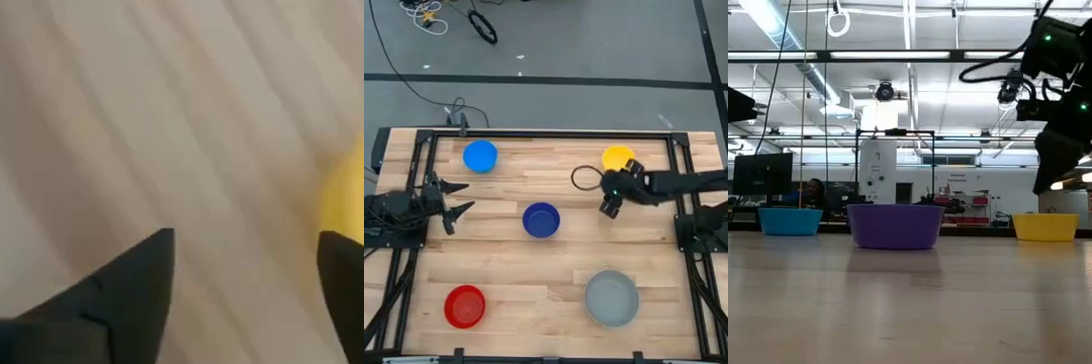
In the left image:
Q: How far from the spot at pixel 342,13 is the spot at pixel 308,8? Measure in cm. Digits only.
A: 2.6
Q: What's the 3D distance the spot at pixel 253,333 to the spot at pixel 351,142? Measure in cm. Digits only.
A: 12.7
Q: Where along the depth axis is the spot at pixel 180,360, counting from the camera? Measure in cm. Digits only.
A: 18.1
